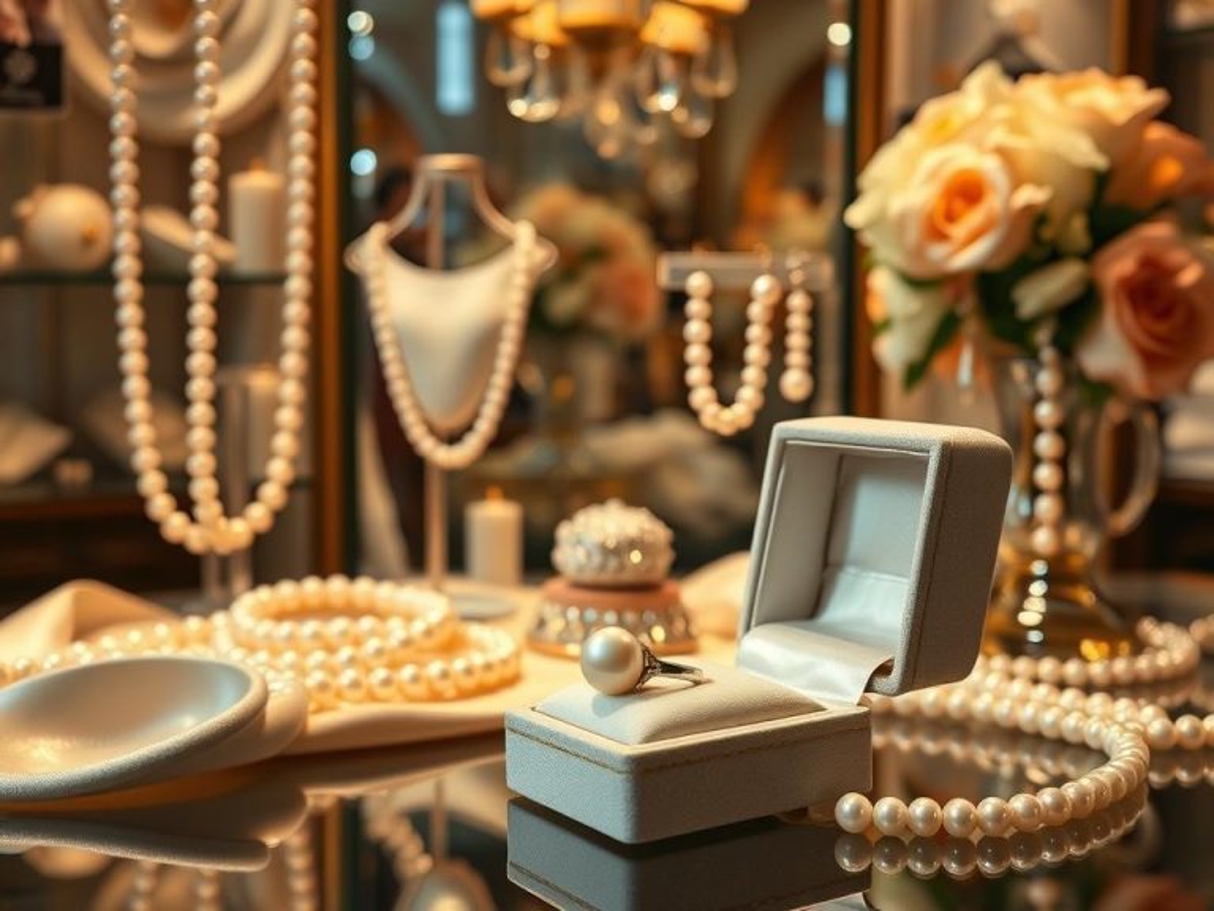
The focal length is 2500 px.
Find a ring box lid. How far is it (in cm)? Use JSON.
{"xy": [871, 554], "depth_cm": 43.2}
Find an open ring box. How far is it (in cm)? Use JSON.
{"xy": [800, 641], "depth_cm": 42.2}
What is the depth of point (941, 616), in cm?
40.3
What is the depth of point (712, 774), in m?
0.378
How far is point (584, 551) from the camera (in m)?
0.493
